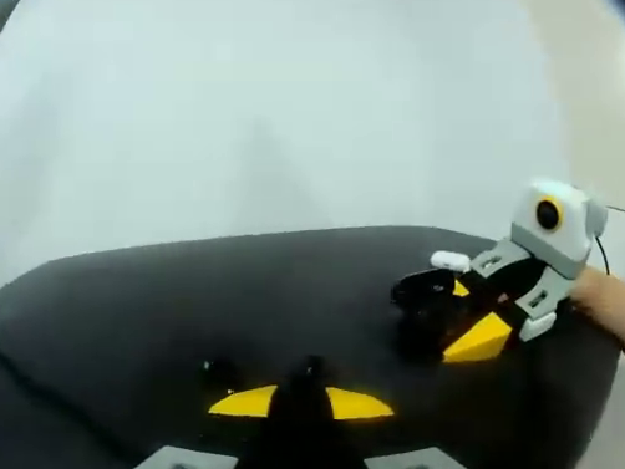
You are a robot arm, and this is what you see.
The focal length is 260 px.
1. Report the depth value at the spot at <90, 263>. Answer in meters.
Depth: 0.403 m.
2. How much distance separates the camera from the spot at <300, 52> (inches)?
Roughly 24.9 in.
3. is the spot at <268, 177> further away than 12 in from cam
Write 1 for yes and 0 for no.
1
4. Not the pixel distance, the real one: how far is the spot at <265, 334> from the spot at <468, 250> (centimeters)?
That's roughly 46.4 cm.
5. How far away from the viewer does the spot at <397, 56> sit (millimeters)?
It's roughly 722 mm from the lens.
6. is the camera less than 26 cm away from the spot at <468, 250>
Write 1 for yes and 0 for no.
0
